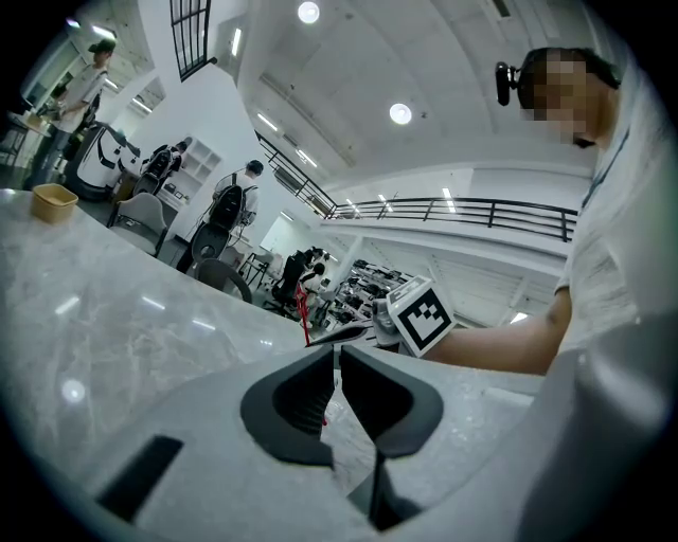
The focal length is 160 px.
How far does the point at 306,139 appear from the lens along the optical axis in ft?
19.684

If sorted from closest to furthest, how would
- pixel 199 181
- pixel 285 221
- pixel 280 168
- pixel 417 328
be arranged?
pixel 417 328 → pixel 199 181 → pixel 280 168 → pixel 285 221

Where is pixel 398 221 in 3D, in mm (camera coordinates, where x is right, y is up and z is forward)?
(1322, 1002, 3401)

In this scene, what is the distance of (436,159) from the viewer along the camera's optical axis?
3.768 metres

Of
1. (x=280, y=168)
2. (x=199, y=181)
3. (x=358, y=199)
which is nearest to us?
(x=199, y=181)

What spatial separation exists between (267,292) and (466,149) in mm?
6309

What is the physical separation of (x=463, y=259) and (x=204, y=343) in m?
3.397

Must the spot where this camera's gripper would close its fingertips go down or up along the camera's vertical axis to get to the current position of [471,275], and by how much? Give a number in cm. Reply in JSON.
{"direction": "down", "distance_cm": 16.0}

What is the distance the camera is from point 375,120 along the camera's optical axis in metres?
3.973

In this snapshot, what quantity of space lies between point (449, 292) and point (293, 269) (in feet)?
15.235

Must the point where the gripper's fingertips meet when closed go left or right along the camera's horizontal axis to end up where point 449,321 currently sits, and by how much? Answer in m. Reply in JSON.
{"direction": "right", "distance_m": 0.122}

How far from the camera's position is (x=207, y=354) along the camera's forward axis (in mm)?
250

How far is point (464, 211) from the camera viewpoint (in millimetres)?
2820

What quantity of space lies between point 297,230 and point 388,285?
15.044ft

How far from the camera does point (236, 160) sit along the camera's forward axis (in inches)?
103.96

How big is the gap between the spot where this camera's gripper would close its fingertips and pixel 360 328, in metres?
0.131

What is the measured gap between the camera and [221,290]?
3.677ft

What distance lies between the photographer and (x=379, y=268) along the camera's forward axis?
339.4 cm

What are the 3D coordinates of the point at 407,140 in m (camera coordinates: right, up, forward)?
(2.129, 3.984, 4.069)

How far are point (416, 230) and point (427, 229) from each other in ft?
0.753

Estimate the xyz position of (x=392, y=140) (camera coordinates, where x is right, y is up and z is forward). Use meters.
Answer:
(1.735, 4.159, 4.340)

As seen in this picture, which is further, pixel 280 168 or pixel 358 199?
pixel 358 199

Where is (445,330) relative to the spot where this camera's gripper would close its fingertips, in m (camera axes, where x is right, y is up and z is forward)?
(0.116, -0.022, 0.051)

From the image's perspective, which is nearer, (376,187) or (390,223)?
(390,223)

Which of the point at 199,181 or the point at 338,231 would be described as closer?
the point at 199,181

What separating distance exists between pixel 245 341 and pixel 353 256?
11.797 feet

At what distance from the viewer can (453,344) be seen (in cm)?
17.5
